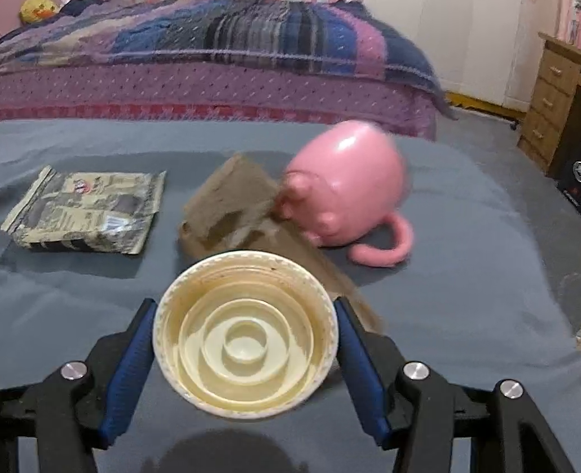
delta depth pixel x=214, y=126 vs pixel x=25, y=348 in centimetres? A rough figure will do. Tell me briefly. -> Compared with pixel x=25, y=348, pixel x=214, y=126 is farther from the lens by 21 cm.
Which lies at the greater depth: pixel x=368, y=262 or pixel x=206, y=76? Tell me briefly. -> In this photo, of pixel x=368, y=262 and pixel x=206, y=76, the more distant one is pixel x=206, y=76.
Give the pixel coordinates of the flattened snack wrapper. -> x=87, y=211
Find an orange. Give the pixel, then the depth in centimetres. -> I don't see an orange.
